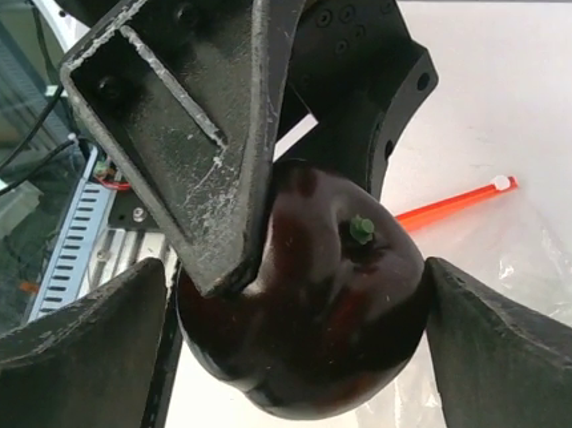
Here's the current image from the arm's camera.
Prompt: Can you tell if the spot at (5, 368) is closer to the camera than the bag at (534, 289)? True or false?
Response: true

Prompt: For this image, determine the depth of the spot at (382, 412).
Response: 41.4 cm

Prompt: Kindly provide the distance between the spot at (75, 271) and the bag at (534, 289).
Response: 42.5 cm

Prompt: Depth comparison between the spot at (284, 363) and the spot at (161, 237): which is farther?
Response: the spot at (161, 237)

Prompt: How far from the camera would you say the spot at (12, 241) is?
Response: 53.2 cm

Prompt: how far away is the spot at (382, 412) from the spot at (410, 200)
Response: 20.1 cm

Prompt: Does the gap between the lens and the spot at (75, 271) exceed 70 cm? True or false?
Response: false

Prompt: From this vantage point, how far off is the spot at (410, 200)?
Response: 50.7 cm

